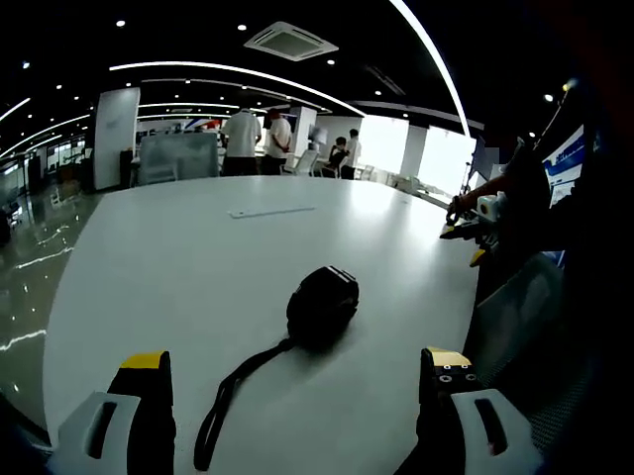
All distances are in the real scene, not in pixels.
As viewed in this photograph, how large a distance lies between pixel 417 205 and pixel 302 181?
848 mm

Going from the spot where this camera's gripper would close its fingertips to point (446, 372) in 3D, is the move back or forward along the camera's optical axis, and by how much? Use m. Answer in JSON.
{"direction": "back", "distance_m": 0.046}

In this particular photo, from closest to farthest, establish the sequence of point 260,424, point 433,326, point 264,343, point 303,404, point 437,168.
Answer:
point 260,424 < point 303,404 < point 264,343 < point 433,326 < point 437,168

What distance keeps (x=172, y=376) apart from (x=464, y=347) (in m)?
0.40

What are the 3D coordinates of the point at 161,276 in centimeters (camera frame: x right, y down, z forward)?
(-23.0, 4.0, 27.9)

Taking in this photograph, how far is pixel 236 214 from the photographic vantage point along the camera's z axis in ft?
1.83

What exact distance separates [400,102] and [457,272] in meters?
5.56

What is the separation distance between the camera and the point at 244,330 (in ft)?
0.77

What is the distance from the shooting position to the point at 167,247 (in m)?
0.35

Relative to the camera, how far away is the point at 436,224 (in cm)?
96.7

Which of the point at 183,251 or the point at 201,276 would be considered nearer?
the point at 201,276

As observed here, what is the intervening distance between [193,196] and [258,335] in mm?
631

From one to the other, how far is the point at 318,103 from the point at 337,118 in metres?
0.97

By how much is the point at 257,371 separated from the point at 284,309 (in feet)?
0.34

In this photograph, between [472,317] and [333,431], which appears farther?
[472,317]

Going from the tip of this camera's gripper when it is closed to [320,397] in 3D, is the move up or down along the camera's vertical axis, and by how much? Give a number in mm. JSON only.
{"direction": "down", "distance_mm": 86}

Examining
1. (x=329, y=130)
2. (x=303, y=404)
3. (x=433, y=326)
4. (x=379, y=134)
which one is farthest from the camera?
(x=329, y=130)

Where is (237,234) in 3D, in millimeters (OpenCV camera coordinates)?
(-155, -40, 456)

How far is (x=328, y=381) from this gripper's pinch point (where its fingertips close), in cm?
11.0

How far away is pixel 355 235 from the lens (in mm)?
575

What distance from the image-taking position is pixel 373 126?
546.1cm

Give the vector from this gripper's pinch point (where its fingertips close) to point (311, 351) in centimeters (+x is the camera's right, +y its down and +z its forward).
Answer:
(0.3, 5.7, 10.8)

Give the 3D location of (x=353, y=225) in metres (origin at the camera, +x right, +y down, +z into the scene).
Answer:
(0.148, -0.084, 0.647)

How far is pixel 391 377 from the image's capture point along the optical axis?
0.20 m

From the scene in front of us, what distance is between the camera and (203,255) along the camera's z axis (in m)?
0.36

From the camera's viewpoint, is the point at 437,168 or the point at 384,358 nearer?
the point at 384,358

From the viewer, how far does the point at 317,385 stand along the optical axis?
18.5 centimetres
